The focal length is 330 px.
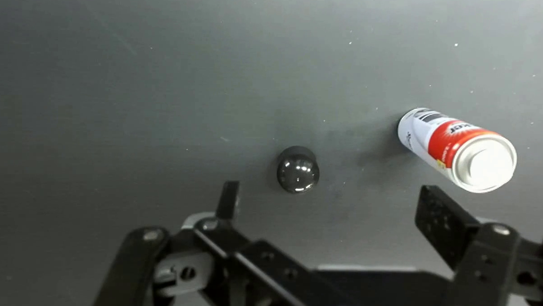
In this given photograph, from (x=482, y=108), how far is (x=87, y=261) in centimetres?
58.4

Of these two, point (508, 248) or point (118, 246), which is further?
point (118, 246)

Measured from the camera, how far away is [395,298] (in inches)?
3.34

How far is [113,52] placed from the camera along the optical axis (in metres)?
0.41

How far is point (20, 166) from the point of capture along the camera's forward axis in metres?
0.45

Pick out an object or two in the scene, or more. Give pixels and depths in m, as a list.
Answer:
- cap [297, 172]: 0.389 m
- can [451, 147]: 0.287 m

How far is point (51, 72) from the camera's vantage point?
16.32 inches

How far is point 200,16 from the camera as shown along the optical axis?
0.39 meters

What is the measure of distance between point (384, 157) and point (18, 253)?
550 millimetres

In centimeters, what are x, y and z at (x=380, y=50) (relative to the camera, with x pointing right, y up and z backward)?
(12.8, 12.1, -39.3)

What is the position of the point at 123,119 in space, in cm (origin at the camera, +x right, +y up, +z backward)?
(-19.3, 4.3, -42.8)

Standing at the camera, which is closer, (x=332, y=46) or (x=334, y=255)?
(x=332, y=46)

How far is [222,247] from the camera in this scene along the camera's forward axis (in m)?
0.10

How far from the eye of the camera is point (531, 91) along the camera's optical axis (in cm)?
40.0

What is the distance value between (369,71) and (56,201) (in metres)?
0.46

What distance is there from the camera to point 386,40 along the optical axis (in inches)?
15.35

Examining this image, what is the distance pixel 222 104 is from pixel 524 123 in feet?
1.23

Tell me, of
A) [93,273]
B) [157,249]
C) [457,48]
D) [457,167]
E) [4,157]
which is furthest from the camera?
[93,273]
